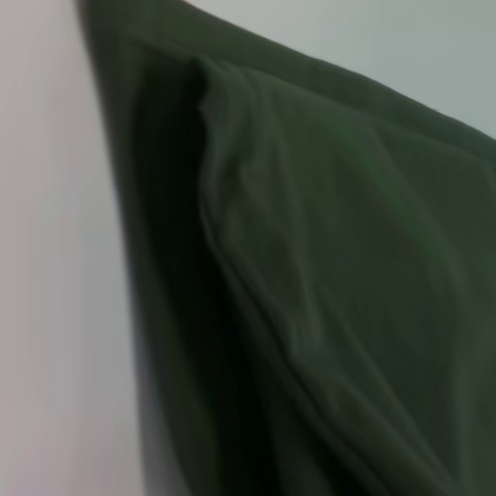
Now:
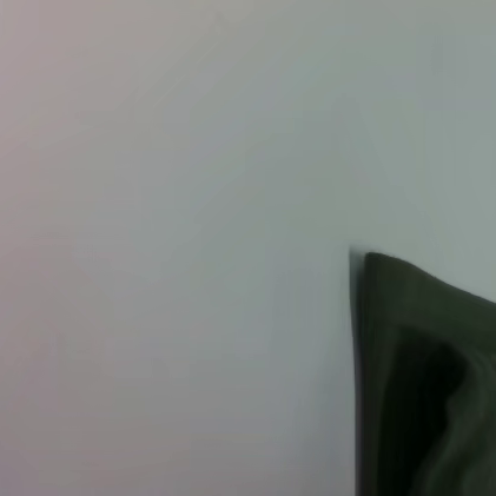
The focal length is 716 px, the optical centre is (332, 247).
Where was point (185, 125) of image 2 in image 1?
out of view
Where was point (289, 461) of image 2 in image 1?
[28, 161]
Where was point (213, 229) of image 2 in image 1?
out of view
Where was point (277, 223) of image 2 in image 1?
out of view
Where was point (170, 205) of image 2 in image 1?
out of view
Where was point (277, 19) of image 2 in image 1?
out of view
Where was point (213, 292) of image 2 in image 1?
out of view
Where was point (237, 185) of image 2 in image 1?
out of view
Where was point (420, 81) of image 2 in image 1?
out of view
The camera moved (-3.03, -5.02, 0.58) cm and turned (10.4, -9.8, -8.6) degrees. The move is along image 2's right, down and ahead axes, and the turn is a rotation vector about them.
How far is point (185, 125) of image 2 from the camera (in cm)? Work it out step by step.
Same point in image 1: out of view, so can't triangulate
Depth ≈ 17.6 cm
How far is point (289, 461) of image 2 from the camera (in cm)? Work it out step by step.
Same point in image 1: (28, 161)
Lens distortion: small
Without the rotation = (28, 161) rotated by (-10.4, 9.8, 8.6) degrees = (172, 259)
Shift in y = 259 - 461 = -202 px
Pixels from centre = 259 - 247 = 12 px
Depth = (focal length × move down - pixels from centre × move ahead) / shift = (716 × (-5.02) - 12 × 0.58) / (-202) = (-3594.32 - 6.96) / (-202) = -3601.28 / (-202) = 17.8 cm
